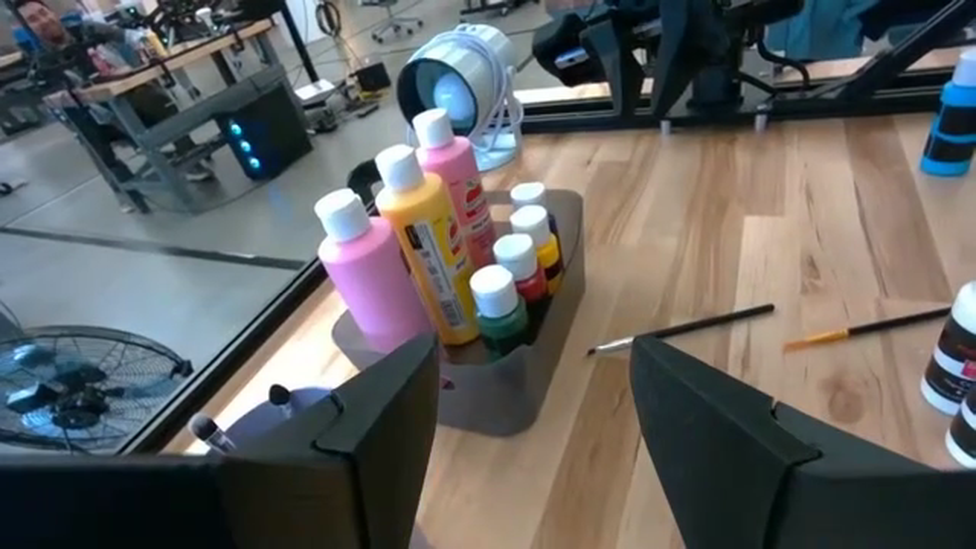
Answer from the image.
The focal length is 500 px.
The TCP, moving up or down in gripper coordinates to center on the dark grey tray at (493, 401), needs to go 12.1 centimetres down.
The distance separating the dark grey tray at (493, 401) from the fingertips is 20.6 centimetres.
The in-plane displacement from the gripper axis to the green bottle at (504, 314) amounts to 0.3 centimetres left and 7.1 centimetres down.
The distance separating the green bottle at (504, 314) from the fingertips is 19.8 centimetres.
